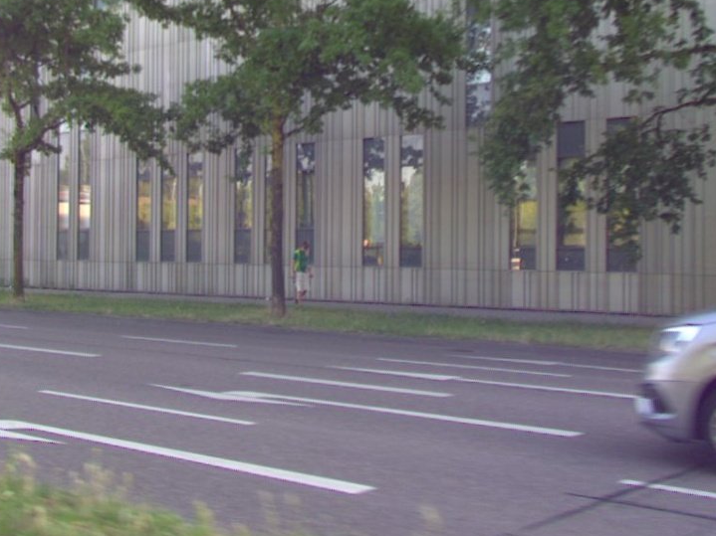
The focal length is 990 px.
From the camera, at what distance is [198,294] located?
33.1m

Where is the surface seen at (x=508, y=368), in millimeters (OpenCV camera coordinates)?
(2109, 1381, 14437)

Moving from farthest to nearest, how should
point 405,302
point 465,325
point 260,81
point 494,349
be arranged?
1. point 405,302
2. point 465,325
3. point 260,81
4. point 494,349

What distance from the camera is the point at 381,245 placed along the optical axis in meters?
28.7

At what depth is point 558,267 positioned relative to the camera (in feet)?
83.6

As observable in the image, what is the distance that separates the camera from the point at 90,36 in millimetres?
25267

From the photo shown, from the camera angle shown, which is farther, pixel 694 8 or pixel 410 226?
pixel 410 226

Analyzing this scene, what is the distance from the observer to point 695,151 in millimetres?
19519

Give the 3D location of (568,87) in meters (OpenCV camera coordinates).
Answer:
(3.39, -2.87, 16.39)

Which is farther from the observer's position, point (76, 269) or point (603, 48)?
point (76, 269)

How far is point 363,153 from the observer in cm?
2901

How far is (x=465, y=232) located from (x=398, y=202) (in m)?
2.32

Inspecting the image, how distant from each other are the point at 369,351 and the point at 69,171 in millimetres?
23578

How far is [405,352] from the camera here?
16.9m

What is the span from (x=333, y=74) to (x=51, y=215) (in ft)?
62.0

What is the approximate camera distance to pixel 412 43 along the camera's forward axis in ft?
64.7

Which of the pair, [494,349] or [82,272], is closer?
[494,349]

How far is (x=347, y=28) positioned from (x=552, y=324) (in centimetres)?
761

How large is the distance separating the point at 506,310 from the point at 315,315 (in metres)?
5.14

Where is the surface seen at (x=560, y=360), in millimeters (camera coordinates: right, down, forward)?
(3171, 1424, 16174)

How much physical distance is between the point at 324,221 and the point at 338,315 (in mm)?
5881

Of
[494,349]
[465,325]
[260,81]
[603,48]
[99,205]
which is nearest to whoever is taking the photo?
[494,349]

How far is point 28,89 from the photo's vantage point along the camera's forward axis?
28.3 metres
